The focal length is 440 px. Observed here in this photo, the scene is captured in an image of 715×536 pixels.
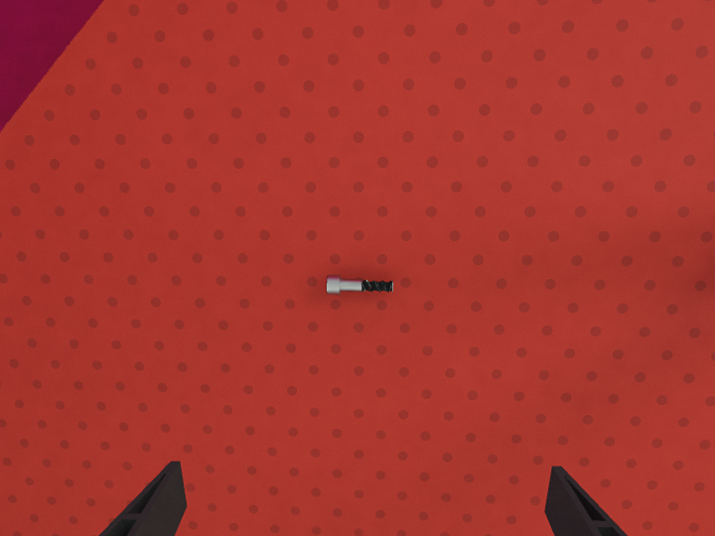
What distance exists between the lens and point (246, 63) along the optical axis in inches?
12.59

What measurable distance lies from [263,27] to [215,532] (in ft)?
1.34

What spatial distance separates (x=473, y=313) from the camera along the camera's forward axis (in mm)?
339

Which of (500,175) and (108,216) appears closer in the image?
(500,175)

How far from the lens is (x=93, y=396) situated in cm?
37.0

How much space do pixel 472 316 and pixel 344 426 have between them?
13.6 cm

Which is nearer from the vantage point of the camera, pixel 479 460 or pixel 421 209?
pixel 421 209

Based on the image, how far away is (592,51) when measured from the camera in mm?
305

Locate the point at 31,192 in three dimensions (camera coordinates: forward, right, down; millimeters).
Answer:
(345, -253, -59)

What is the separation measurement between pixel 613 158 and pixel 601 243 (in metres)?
0.06

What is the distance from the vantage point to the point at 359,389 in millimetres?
354

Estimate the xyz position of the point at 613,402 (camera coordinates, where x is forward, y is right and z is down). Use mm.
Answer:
(344, 197, 104)

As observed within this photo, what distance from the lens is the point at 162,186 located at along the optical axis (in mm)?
338

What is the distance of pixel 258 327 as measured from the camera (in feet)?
1.15

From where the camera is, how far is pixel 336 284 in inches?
12.84

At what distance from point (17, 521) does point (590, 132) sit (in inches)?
22.44

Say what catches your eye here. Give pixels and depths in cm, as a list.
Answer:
- bolt (355,285): 32.8 cm
